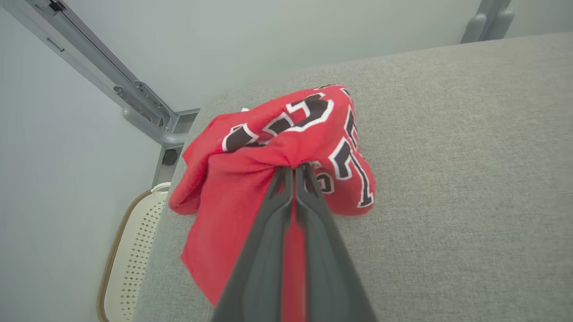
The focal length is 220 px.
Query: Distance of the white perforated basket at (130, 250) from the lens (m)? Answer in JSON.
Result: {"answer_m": 0.519}
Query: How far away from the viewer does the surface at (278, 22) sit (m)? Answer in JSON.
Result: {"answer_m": 0.540}
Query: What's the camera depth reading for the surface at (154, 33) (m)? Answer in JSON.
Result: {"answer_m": 0.568}
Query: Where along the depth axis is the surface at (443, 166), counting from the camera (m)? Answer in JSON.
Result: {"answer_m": 0.210}
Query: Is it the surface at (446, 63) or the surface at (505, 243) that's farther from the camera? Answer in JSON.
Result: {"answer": "surface at (446, 63)"}
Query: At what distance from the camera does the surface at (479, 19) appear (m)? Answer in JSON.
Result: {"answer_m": 0.511}
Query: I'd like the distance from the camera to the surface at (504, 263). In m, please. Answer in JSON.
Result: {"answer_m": 0.161}
